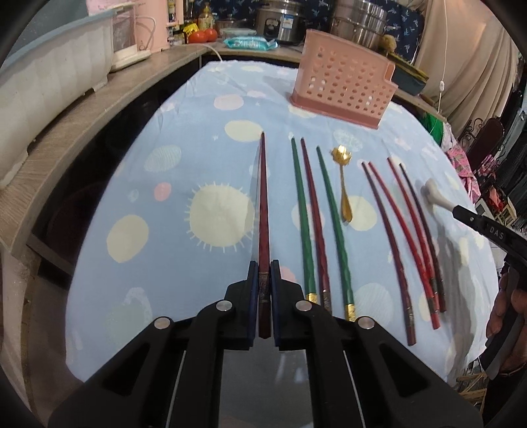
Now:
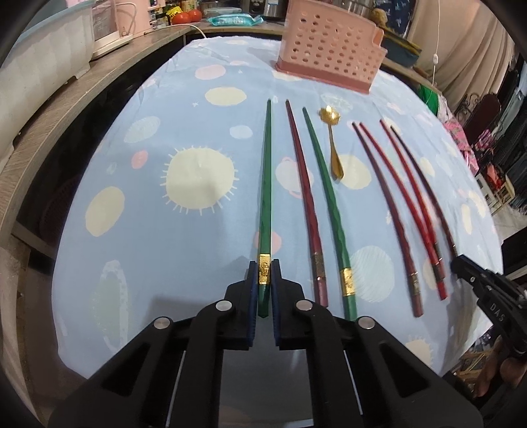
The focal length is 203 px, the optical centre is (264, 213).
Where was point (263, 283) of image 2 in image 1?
hidden
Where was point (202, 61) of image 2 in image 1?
[219, 88]
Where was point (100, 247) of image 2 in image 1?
[123, 273]
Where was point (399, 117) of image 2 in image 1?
[405, 153]
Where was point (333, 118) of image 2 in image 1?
[345, 158]
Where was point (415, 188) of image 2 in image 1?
[416, 226]
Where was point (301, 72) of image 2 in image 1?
[315, 107]
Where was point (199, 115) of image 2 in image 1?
[220, 150]
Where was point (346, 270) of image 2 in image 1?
[350, 305]
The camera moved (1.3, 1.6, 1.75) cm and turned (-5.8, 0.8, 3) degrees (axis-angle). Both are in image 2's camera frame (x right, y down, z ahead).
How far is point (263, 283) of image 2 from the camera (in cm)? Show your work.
Same point in image 1: hidden, so can't triangulate
Depth ~ 12.0 cm
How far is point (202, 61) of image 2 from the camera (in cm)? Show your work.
Same point in image 1: (219, 88)
Lens distortion: too large to triangulate
Depth ~ 28.6 cm
